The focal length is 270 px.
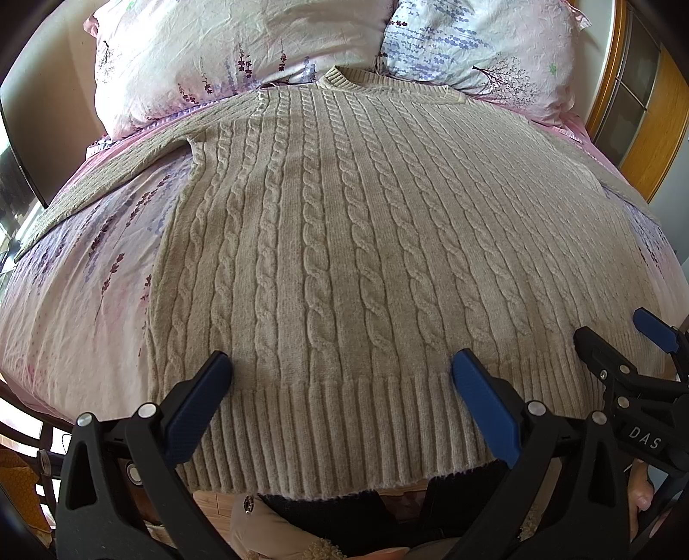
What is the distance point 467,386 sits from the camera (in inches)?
3.56

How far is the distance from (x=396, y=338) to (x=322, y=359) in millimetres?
33

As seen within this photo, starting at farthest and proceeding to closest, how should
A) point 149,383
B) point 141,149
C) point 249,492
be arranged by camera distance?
1. point 141,149
2. point 149,383
3. point 249,492

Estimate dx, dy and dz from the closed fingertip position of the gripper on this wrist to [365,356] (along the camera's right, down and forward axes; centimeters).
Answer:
(0.9, -0.4, -2.5)

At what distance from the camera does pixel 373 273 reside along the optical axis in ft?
0.419

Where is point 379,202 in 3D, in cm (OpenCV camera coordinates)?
(2.2, -4.9, 15.8)

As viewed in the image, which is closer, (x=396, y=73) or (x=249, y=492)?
(x=249, y=492)

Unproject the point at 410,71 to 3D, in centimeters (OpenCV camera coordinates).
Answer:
(10.6, -33.0, 31.0)

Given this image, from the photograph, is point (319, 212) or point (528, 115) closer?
point (319, 212)

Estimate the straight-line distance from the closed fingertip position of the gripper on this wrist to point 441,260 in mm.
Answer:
70

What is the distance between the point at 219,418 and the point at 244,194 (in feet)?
0.441

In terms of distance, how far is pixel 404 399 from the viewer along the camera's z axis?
9.7 cm

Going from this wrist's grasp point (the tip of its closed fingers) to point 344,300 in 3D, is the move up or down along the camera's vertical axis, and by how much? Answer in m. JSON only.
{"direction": "up", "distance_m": 0.026}

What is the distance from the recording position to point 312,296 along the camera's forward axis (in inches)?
4.64

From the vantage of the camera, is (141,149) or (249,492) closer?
(249,492)

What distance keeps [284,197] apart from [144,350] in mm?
122

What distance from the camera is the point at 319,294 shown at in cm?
11.9

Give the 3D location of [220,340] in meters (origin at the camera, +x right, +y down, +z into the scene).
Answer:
(-0.057, 0.027, 0.111)

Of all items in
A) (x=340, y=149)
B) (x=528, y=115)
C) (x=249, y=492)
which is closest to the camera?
(x=249, y=492)

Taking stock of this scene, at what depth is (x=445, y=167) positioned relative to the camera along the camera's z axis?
18.9 cm

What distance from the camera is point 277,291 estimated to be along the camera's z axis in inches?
4.80

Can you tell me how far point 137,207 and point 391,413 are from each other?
9.83 inches

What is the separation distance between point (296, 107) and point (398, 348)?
0.283m

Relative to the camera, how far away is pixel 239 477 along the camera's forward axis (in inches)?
3.08

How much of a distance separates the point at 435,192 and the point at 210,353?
168mm

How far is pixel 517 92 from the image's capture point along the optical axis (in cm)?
28.7

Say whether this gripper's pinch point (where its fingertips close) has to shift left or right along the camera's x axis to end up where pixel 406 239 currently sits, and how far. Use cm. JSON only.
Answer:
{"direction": "right", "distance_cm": 3.5}
